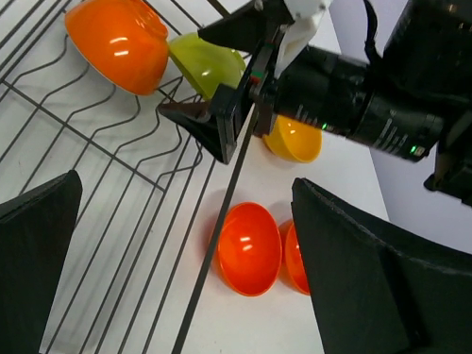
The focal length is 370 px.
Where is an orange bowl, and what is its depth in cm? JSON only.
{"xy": [118, 33], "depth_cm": 34.0}
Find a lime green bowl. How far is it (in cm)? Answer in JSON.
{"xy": [208, 64], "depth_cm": 39.1}
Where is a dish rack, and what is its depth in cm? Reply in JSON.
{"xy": [29, 114], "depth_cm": 37.6}
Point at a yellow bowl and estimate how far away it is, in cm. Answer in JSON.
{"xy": [302, 140], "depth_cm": 62.3}
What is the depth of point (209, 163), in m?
0.52
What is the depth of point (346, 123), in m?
0.25
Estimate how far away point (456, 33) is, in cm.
18.7
